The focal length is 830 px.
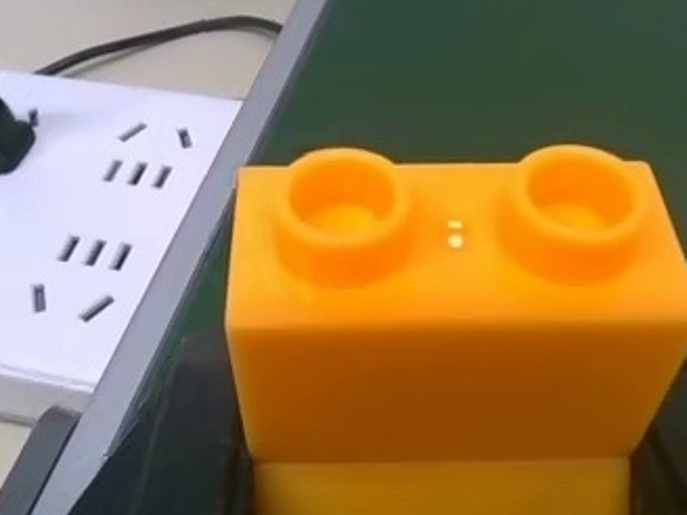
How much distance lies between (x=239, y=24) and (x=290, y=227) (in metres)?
0.247

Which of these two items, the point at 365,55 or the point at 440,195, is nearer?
the point at 440,195

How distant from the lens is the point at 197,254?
0.132m

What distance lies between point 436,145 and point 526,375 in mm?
81

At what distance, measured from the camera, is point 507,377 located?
0.065m

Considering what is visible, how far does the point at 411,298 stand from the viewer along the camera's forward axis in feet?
0.205

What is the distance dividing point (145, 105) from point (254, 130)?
90 millimetres

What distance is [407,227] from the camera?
6.4 centimetres

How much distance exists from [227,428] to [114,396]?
0.053 meters

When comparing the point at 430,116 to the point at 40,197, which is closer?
the point at 430,116

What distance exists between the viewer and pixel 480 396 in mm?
66

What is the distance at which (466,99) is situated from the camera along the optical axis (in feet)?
0.485

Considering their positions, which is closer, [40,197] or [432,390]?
[432,390]

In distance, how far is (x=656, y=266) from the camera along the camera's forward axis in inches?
2.55

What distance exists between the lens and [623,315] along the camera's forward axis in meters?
0.062

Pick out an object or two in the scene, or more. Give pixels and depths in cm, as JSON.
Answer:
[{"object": "block", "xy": [455, 444], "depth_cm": 7.0}]

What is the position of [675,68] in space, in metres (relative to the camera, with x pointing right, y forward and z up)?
(0.061, 0.151, 0.035)

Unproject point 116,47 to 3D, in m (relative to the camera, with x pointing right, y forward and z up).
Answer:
(-0.078, 0.285, 0.073)
